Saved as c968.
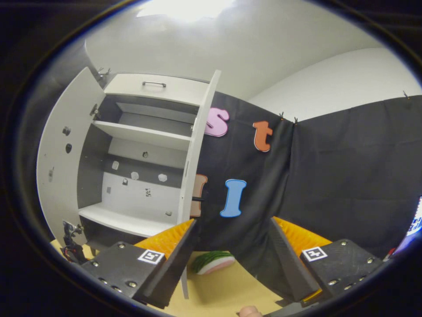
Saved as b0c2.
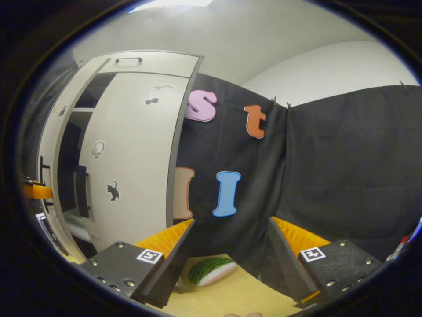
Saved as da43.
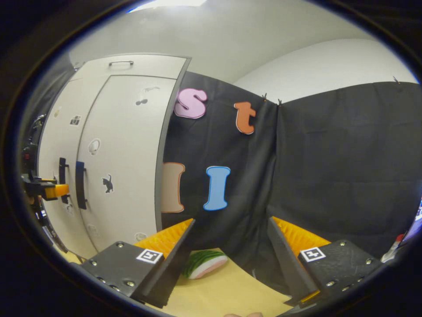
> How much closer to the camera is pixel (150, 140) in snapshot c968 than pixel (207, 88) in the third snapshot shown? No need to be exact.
21cm
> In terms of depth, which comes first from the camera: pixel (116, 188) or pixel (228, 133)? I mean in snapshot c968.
pixel (116, 188)
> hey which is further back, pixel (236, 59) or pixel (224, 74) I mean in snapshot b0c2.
pixel (224, 74)
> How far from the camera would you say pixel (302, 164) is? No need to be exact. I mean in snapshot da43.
approx. 77cm
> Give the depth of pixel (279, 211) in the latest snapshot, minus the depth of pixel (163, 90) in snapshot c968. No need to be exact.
34cm
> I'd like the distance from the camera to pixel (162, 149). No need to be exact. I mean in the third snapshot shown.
approx. 37cm
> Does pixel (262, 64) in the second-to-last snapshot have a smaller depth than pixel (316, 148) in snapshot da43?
no
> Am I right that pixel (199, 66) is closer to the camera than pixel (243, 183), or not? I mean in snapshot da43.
no
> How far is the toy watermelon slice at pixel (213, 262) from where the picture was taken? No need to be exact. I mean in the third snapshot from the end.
approx. 66cm
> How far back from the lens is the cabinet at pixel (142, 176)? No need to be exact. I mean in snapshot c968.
approx. 72cm
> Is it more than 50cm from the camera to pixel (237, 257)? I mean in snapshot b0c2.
yes
